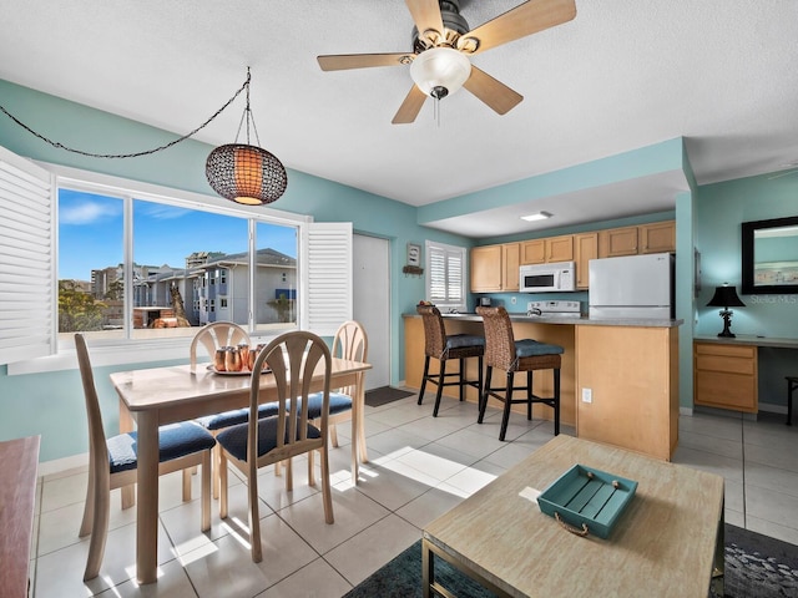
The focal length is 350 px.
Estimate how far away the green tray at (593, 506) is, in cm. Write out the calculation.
Edge pixels: (550, 484), (624, 512)
Physical span: about 27.6 cm
Span in pixels = sqrt((624 - 550)^2 + (512 - 484)^2) = 79 px
Depth = focal length * physical span / span in pixels = 350 * 27.6 / 79 = 122.3 cm
